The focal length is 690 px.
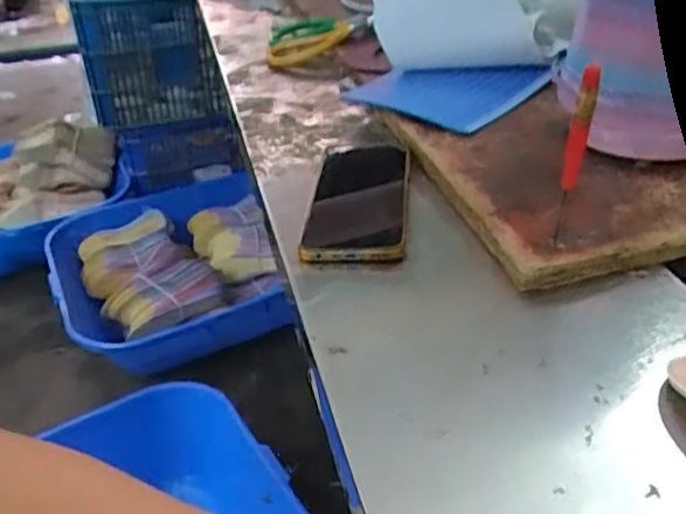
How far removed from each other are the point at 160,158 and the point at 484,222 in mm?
1442

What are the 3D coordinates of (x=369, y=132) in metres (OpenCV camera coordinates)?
(0.025, -0.116, 0.646)

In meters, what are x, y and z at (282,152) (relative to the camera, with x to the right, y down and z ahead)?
(-0.055, -0.094, 0.626)

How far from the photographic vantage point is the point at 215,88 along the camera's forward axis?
1.73 meters

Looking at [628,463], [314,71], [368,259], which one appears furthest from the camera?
[314,71]

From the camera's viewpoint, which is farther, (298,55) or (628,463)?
(298,55)

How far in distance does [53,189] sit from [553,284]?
5.464ft

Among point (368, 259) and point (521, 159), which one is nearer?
point (368, 259)

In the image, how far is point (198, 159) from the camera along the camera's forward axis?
1788mm

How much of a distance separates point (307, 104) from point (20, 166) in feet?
4.53

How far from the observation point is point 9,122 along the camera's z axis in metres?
2.65

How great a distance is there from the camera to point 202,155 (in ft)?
5.83

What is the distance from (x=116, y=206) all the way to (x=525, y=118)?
131.3cm

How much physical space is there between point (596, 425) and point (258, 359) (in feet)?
3.47

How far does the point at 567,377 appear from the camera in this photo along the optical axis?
374mm

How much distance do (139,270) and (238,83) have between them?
2.710ft

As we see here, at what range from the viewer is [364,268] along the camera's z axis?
1.545ft

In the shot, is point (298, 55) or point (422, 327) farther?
point (298, 55)

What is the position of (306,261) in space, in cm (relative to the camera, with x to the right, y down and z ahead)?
(-2.5, 0.3, 48.0)

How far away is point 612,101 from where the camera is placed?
0.52 m

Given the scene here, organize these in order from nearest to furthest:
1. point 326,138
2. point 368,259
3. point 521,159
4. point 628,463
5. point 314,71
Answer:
point 628,463, point 368,259, point 521,159, point 326,138, point 314,71

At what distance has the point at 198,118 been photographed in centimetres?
174.8

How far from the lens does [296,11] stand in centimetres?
96.3
